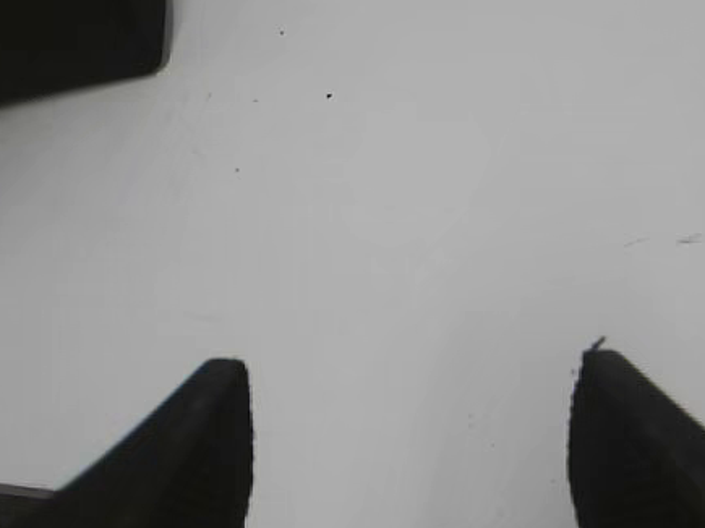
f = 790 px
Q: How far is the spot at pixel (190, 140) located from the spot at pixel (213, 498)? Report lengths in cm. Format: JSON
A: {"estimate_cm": 39.9}
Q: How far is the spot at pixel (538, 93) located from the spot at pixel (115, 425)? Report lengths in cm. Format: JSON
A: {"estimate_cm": 29.7}
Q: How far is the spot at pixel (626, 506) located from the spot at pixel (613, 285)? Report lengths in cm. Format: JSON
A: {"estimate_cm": 31.8}
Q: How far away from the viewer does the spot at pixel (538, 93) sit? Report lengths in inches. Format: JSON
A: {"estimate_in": 18.5}
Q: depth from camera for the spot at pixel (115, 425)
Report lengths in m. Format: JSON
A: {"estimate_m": 0.388}
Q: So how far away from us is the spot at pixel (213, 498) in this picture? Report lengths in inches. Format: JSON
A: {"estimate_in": 4.0}
